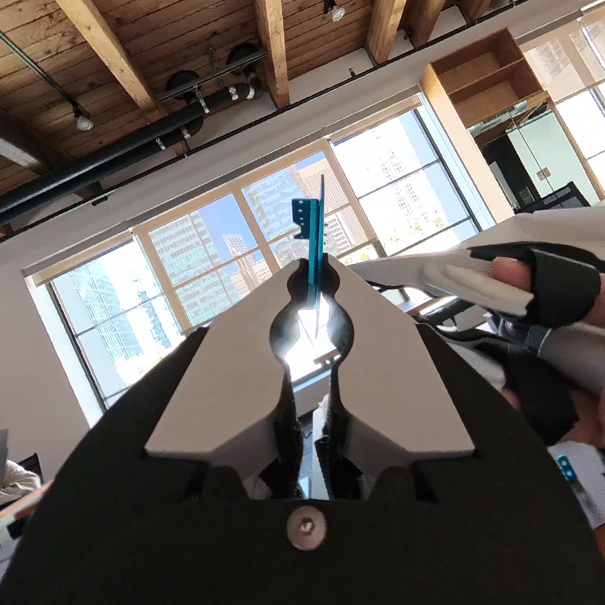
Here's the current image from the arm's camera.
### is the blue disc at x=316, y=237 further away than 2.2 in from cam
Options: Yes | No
Yes

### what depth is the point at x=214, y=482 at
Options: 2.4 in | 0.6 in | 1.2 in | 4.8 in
2.4 in

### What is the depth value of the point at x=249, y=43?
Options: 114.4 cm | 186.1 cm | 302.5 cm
302.5 cm

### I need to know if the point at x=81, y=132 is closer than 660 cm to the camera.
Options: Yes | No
Yes

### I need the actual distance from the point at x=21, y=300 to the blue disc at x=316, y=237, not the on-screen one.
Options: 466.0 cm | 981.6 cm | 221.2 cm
466.0 cm

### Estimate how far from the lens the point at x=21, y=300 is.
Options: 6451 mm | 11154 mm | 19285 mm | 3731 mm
3731 mm

